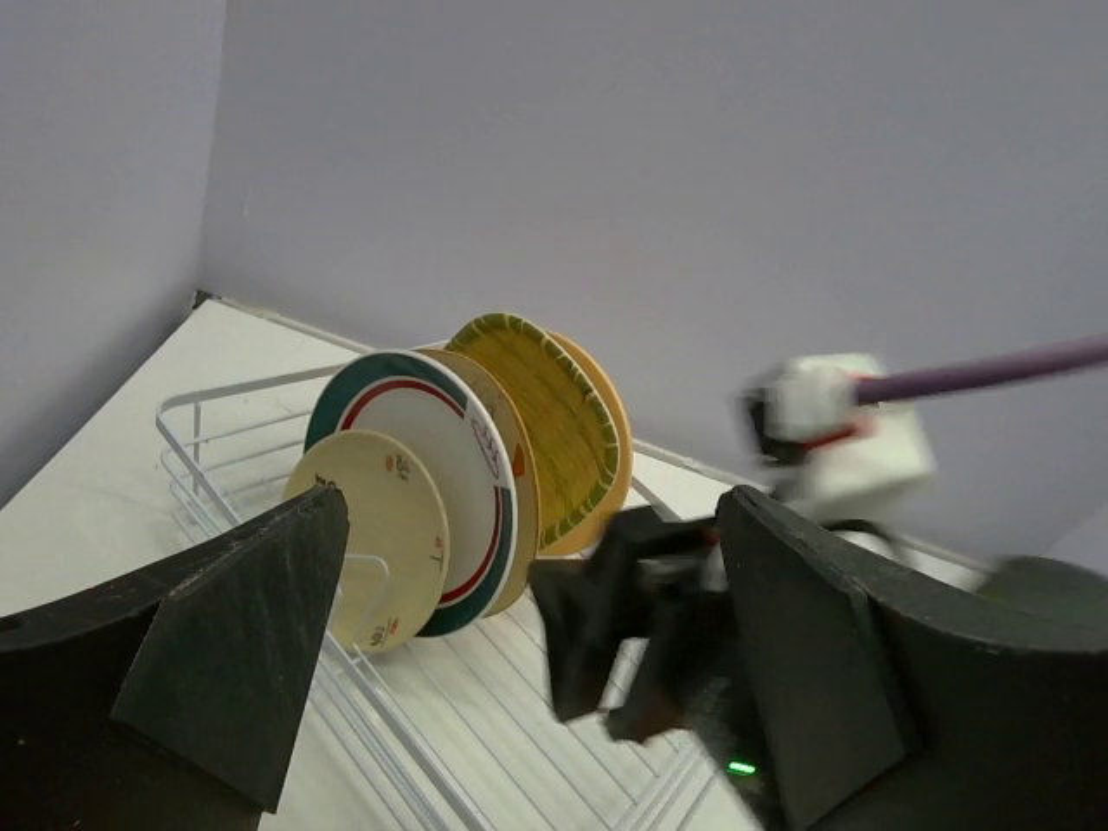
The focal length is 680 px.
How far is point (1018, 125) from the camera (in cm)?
62.9
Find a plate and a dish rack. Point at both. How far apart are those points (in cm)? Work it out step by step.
Plate: pixel (393, 502), depth ≈ 44.6 cm
Dish rack: pixel (444, 722), depth ≈ 45.9 cm
Offset in the image plane ≈ 15.5 cm
Depth offset = 45.9 − 44.6 = 1.3 cm
Straight-line distance = √(offset in the image plane² + depth offset²) = √(15.5² + 1.3²) = 15.6 cm
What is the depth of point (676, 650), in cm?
21.3
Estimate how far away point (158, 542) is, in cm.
47.5
